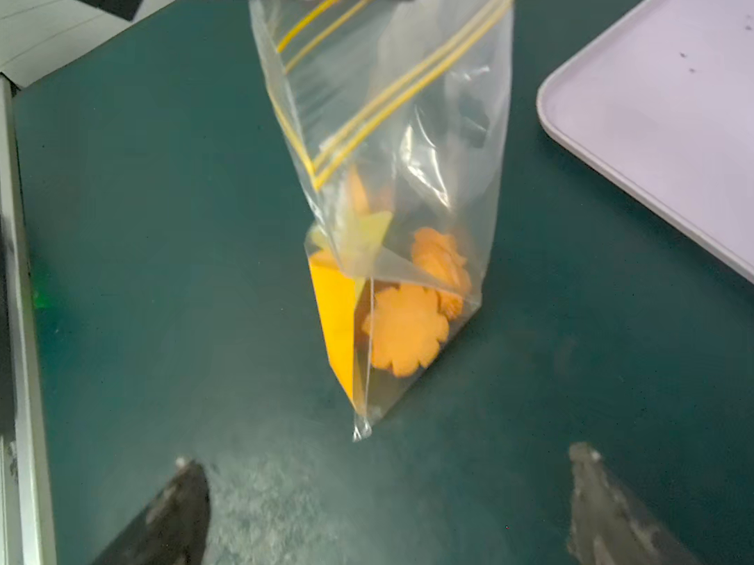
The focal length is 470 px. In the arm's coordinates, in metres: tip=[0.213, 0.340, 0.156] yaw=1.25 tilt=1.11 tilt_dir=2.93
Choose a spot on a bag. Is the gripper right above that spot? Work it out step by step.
Bag: pixel (390, 75)
Going straight down, the gripper lands at: (456, 548)
Gap right in the image ~ 0.004 m
Gap up in the image ~ 0.102 m
Image right, in the arm's axes = (cos(yaw), sin(yaw)) = (cos(1.25), sin(1.25)) = (0.315, 0.949)
Image up, in the arm's axes = (-sin(yaw), cos(yaw)) = (-0.949, 0.315)
Move = gap right * image right + gap up * image up = 0.004 * (0.315, 0.949) + 0.102 * (-0.949, 0.315) = (-0.096, 0.036) m
Target = tip + move = (0.213, 0.340) + (-0.096, 0.036) = (0.117, 0.376) m
Length of the move = sqrt((-0.096)**2 + 0.036**2) = 0.103 m
Lined up (within 0.02 m)? 0.103 >= 0.02, so no
